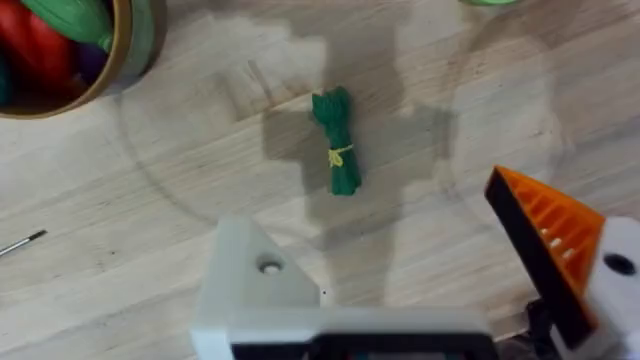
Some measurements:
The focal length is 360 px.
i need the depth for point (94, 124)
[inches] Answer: Point (94, 124) sits about 13.5 inches away.
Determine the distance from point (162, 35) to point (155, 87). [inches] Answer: Roughly 1.8 inches in a straight line.
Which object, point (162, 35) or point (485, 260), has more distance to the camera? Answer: It would be point (485, 260).
